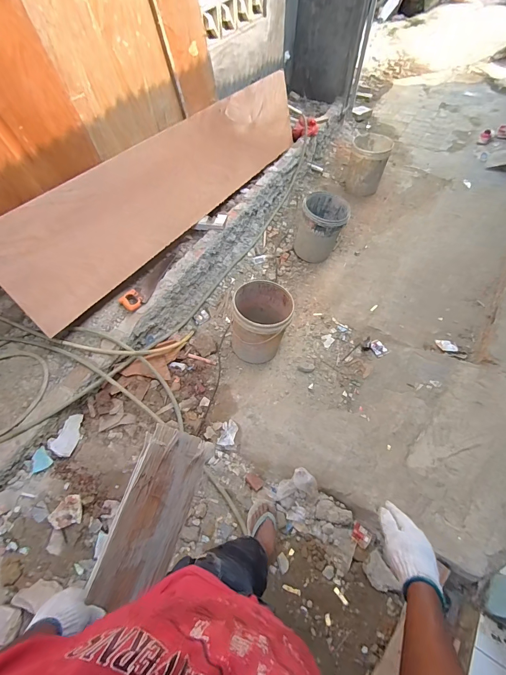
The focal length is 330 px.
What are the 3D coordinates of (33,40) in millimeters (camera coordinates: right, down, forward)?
(-811, -1099, 1209)

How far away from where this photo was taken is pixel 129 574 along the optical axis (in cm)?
75.8

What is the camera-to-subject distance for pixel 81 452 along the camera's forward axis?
156.8cm

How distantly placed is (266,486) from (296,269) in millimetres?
1559

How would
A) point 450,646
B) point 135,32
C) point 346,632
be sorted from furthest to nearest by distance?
point 135,32 → point 346,632 → point 450,646

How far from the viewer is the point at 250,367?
1.898 m

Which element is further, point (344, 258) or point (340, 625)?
point (344, 258)

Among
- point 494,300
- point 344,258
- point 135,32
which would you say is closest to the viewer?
point 135,32

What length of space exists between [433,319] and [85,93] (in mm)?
2250

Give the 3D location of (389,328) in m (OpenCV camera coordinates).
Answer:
(0.880, -0.060, 2.101)

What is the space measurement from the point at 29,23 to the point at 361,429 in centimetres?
215.3

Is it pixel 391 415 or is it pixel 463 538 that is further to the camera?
pixel 391 415

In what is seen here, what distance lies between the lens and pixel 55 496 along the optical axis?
146.5 centimetres

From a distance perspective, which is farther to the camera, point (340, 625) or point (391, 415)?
point (391, 415)

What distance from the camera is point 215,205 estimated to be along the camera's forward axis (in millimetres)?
2391

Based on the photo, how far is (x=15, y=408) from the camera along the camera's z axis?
1598mm

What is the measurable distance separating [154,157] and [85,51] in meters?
0.521

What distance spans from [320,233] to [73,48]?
158.2cm

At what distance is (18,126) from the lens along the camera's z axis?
1.272m

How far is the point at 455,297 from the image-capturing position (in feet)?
7.271

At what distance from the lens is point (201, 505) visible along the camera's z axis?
1.478 m

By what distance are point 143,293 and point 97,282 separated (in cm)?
24.9

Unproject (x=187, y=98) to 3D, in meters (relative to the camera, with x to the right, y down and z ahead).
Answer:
(-0.387, -1.405, 1.923)
